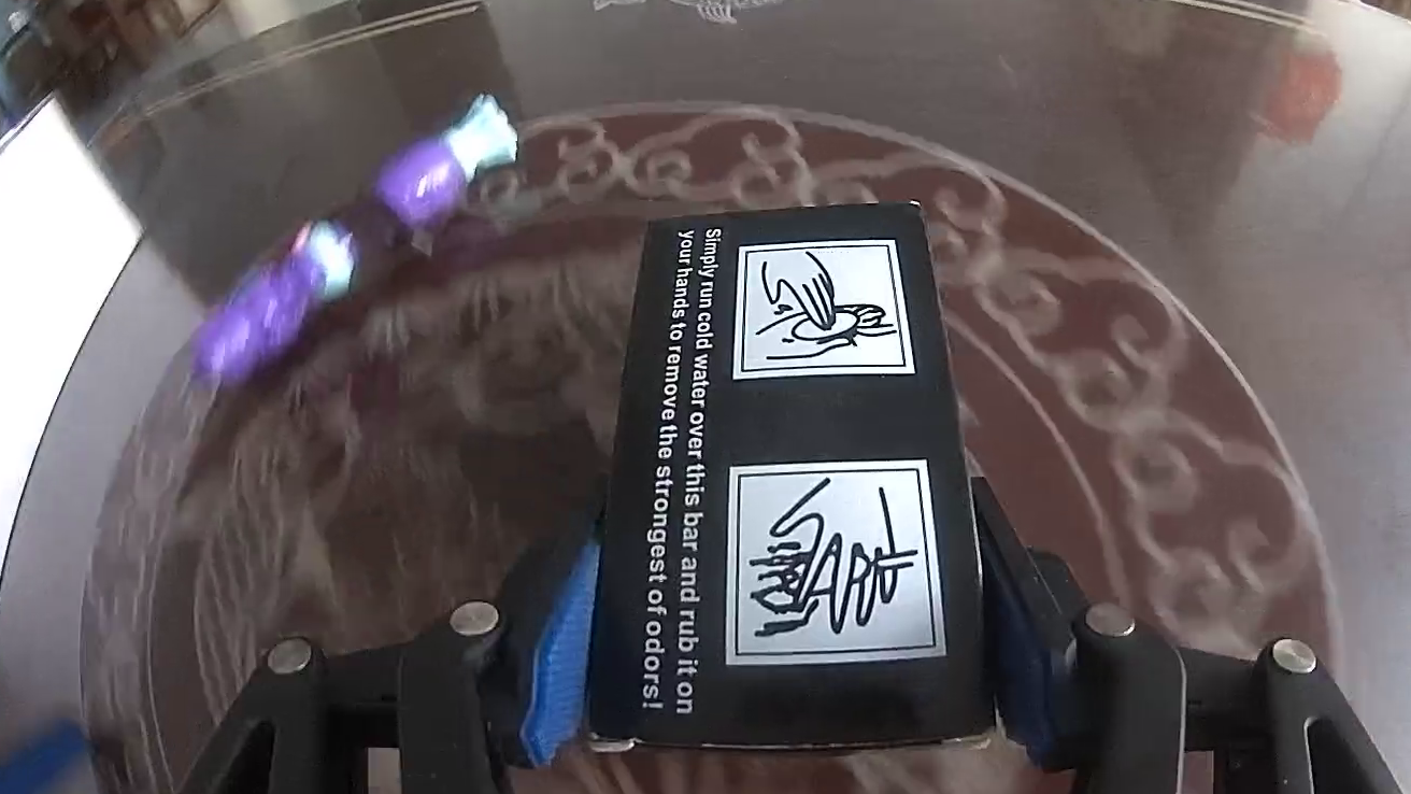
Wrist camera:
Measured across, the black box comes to 5.1cm.
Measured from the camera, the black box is 8.4cm away.
